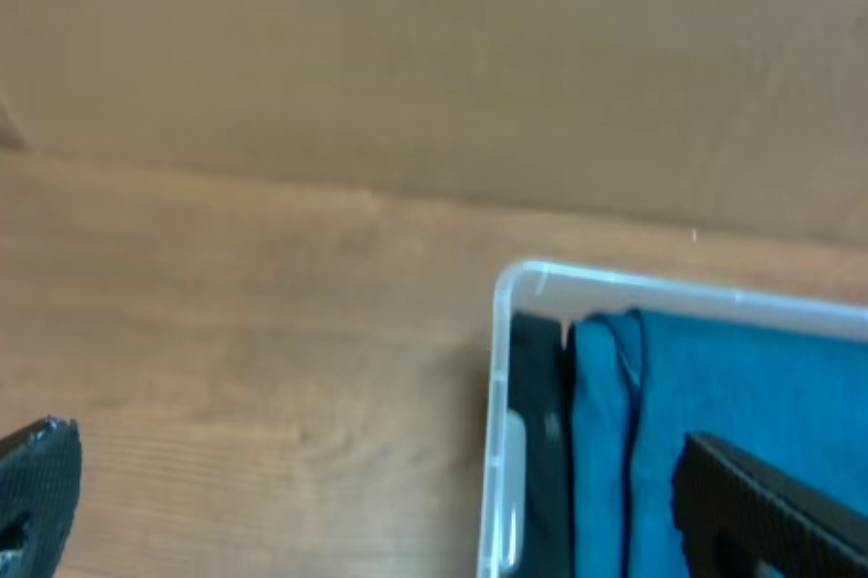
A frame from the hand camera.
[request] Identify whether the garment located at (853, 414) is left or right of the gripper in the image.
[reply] My answer: right.
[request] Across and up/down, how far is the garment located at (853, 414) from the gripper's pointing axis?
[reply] Go 28 cm right and 17 cm down.
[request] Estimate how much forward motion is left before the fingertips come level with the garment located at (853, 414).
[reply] About 20 cm.
